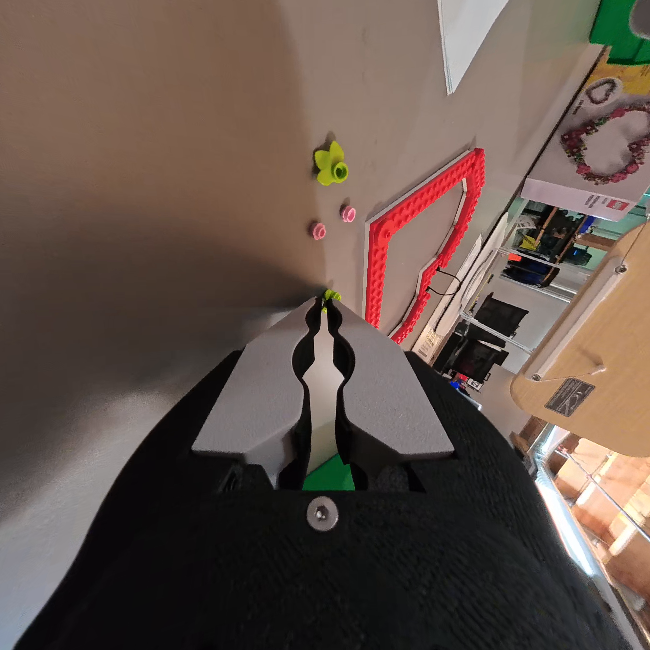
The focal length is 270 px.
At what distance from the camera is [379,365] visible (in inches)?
3.54

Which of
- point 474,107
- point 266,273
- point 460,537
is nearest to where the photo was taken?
point 460,537

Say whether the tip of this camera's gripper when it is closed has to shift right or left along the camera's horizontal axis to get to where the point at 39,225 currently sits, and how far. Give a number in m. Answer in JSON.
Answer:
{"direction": "left", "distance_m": 0.062}

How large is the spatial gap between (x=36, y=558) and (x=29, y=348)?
9.0 centimetres

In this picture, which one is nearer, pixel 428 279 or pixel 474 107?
pixel 474 107

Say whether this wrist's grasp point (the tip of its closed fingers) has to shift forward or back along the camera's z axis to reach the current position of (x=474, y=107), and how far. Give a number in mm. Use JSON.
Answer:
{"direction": "forward", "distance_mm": 32}

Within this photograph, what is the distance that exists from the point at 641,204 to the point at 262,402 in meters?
7.150

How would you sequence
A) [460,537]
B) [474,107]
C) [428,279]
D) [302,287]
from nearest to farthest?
[460,537] → [302,287] → [474,107] → [428,279]

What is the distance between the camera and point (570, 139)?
41.1 centimetres

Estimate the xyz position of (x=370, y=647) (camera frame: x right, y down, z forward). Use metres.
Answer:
(0.006, 0.043, 0.037)

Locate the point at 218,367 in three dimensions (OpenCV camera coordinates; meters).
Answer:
(-0.035, 0.014, 0.090)

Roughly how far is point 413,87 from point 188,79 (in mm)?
112

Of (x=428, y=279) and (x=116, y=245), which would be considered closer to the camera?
(x=116, y=245)

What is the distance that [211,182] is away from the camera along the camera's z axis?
8.2 cm

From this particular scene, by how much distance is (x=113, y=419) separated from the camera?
9.6 centimetres

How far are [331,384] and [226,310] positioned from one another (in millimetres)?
146

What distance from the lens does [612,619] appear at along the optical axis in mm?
375

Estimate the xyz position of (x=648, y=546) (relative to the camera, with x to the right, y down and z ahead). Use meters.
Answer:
(3.568, 2.442, 3.005)

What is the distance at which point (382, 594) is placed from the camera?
41mm

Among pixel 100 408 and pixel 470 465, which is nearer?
pixel 470 465

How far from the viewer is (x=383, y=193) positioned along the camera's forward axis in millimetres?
154

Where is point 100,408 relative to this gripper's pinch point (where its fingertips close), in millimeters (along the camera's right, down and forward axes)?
(-74, 41, -63)

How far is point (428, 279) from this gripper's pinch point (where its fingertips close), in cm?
16.2

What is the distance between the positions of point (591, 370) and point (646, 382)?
0.067m

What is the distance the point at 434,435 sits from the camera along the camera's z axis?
6.8cm

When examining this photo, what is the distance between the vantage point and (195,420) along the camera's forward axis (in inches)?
2.84

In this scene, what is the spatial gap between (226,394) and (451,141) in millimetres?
212
